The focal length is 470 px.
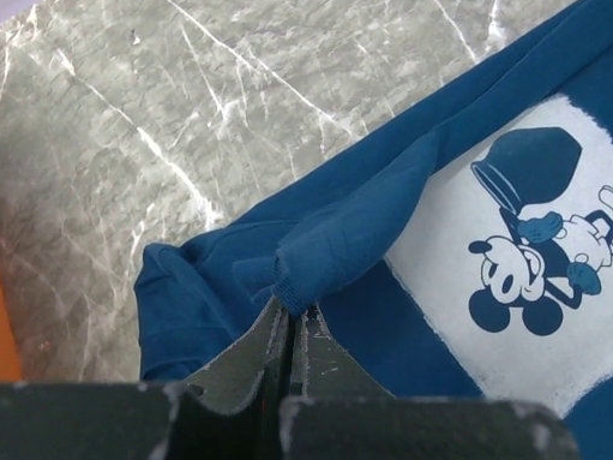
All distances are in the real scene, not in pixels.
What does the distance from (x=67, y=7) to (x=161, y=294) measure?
0.276m

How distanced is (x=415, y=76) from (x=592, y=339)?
8.84 inches

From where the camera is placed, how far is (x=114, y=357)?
0.314 metres

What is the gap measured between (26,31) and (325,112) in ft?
0.886

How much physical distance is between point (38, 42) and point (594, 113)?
447 millimetres

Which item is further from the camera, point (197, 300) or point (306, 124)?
point (306, 124)

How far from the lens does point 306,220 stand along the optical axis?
0.319 m

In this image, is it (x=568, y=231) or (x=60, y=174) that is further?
(x=60, y=174)

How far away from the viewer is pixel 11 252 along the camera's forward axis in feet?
1.133

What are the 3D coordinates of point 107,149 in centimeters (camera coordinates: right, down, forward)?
(-15.3, -6.2, 36.6)

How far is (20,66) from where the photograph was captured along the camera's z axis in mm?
399

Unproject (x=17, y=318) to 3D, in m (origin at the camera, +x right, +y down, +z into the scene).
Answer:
(-0.203, 0.062, 0.329)

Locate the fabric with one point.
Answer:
[348,242]

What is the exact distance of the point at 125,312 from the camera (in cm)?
32.4

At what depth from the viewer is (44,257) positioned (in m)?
0.342

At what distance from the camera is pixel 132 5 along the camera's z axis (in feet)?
1.344

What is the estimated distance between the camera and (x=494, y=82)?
344mm

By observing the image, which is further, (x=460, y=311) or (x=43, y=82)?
(x=43, y=82)
